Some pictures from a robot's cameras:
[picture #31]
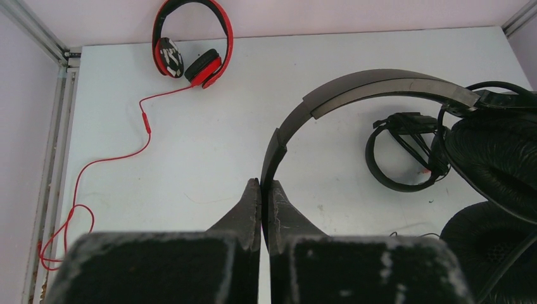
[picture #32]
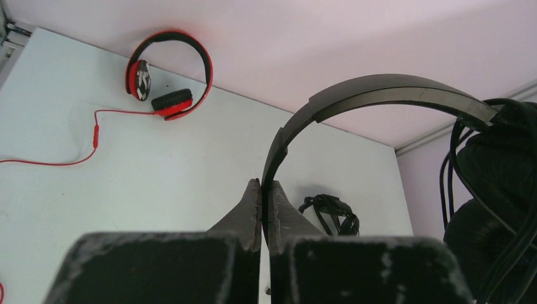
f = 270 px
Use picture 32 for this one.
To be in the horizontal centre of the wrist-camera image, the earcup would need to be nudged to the right.
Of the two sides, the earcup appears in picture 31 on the right.
